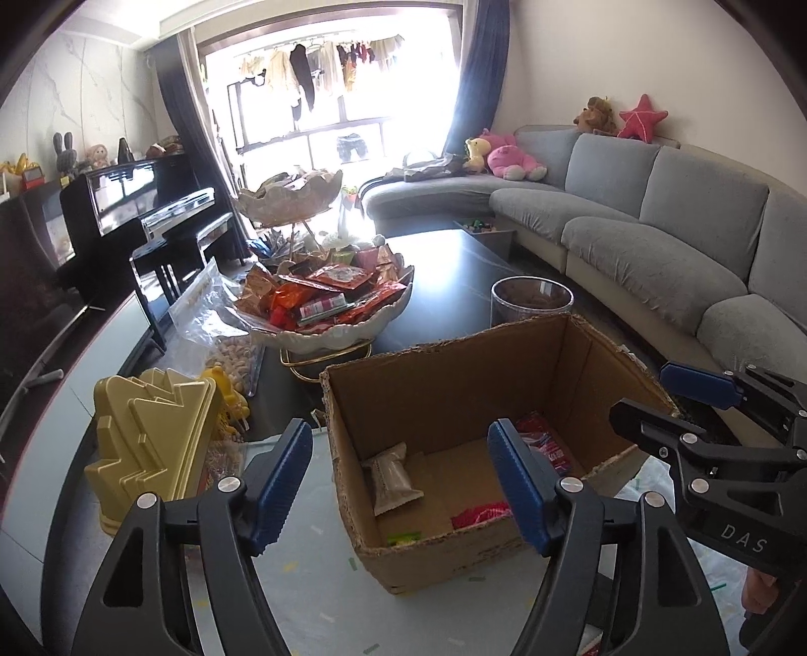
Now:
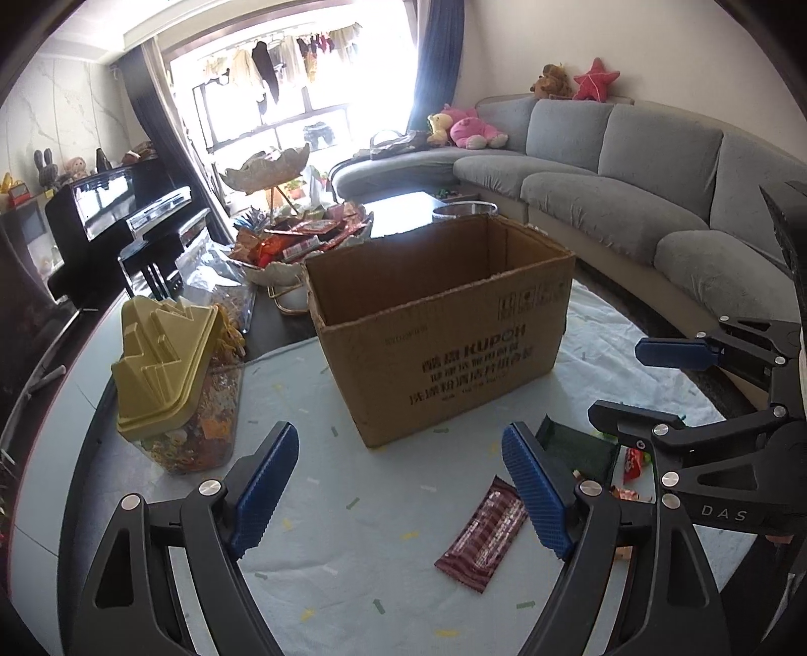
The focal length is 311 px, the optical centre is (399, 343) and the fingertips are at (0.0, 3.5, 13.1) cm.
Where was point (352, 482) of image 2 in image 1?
[371, 626]
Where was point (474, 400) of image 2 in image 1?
[522, 551]
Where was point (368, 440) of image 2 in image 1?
[395, 593]
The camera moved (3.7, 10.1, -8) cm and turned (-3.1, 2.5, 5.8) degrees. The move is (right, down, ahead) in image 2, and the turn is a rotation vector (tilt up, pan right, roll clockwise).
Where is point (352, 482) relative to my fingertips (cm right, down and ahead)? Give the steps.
In image 1: (371, 626)
Lens distortion: too large to triangulate
Estimated depth ≈ 27.2 cm
Right of the camera ≈ -4.5 cm
Down from the camera ≈ 13.2 cm
Offset = (right, down, depth) - fingertips = (-4.5, 13.2, 27.2) - (0.0, 3.5, 13.1) = (-4.5, 9.7, 14.1) cm
Between the fingers? no
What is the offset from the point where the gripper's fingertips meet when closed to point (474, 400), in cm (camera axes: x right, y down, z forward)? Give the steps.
In image 1: (522, 551)
Lens distortion: too large to triangulate
Estimated depth ≈ 30.6 cm
Right of the camera ≈ 7.7 cm
Down from the camera ≈ 5.9 cm
Offset = (right, down, depth) - fingertips = (7.7, 5.9, 30.6) - (0.0, 3.5, 13.1) = (7.7, 2.4, 17.5) cm
Between the fingers? no
